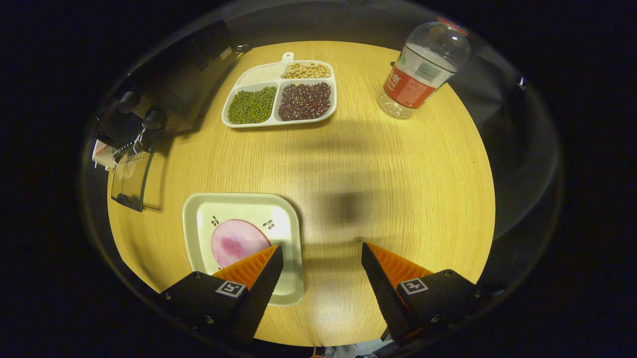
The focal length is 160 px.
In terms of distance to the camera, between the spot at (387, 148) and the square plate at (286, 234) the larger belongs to the spot at (387, 148).
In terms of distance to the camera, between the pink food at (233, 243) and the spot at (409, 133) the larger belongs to the spot at (409, 133).
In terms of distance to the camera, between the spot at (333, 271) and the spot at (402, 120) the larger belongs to the spot at (402, 120).
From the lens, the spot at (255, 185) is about 170 mm away.
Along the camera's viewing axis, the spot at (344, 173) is 175 mm out.
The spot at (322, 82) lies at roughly 187 mm from the camera.
